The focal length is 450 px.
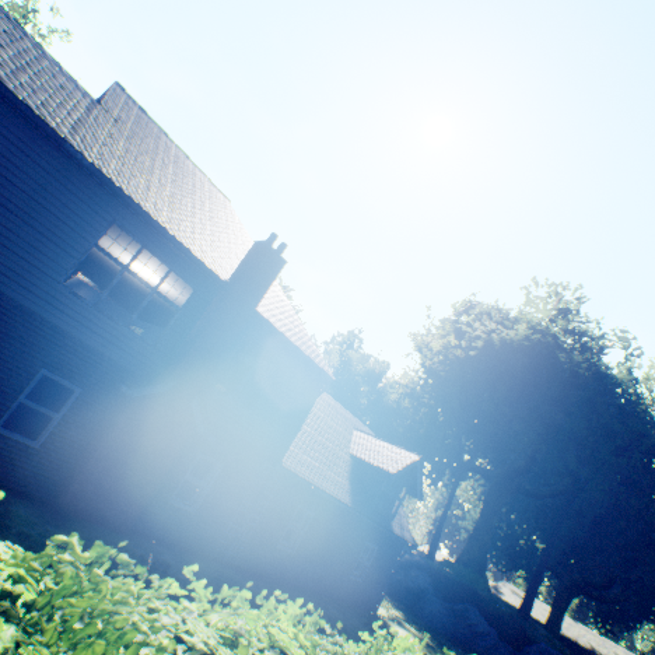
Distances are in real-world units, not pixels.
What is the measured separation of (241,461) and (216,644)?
36.8ft

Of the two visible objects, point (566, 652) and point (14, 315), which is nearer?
point (14, 315)

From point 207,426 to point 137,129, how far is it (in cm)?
958

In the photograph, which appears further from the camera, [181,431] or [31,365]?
[181,431]

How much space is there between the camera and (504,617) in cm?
2957

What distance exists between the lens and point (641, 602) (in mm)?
52931

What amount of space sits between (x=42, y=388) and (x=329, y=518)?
11681 millimetres

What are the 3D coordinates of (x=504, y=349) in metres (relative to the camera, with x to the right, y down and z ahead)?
(16.13, 1.98, 40.87)

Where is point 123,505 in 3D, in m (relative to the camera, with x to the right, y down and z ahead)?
(-5.19, 4.55, 11.51)

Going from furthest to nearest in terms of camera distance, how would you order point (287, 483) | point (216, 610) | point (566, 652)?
point (566, 652) > point (287, 483) > point (216, 610)

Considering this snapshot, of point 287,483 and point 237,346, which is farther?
point 287,483

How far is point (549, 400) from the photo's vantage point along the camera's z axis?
1455 inches

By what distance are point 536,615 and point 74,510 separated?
66.5 meters

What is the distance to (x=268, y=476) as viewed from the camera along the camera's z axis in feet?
50.6

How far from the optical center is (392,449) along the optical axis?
21743 mm

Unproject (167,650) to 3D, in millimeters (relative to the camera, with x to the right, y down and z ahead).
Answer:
(-937, 1887, 2661)

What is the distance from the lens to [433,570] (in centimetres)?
3352

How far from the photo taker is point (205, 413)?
12.5m

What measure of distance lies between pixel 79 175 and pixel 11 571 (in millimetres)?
9900

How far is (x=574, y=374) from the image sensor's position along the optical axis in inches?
1580

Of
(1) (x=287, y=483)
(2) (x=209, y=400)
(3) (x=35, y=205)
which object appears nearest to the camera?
(3) (x=35, y=205)

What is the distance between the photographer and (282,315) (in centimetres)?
1568

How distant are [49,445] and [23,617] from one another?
9435 mm
